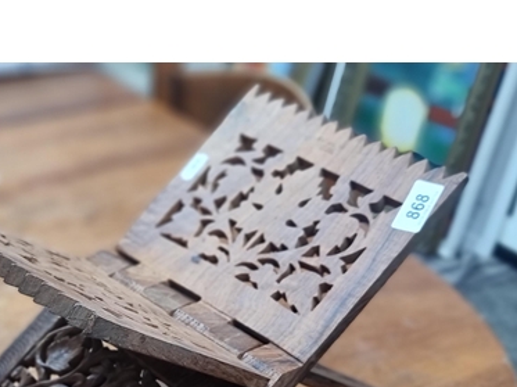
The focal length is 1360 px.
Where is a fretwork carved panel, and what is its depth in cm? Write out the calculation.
Position in the image: (283, 222)
Edge pixels: (122, 247), (455, 186)
Size in the image = √((455 - 122)² + (247 - 186)²) = 339 px
True size ≈ 23.1 cm
Depth = focal length · true size / size in the image = 1360 · 23.1 / 339 = 92.7 cm
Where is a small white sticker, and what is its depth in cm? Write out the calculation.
Position in the image: (417, 207)
Edge pixels: (399, 230), (434, 183)
Size in the image = √((434 - 399)² + (230 - 183)²) = 59 px
True size ≈ 3.7 cm
Depth = focal length · true size / size in the image = 1360 · 3.7 / 59 = 85.3 cm
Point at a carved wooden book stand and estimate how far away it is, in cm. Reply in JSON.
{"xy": [191, 315], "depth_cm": 89.7}
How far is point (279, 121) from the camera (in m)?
0.979
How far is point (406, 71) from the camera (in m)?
1.180
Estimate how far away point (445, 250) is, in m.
1.203
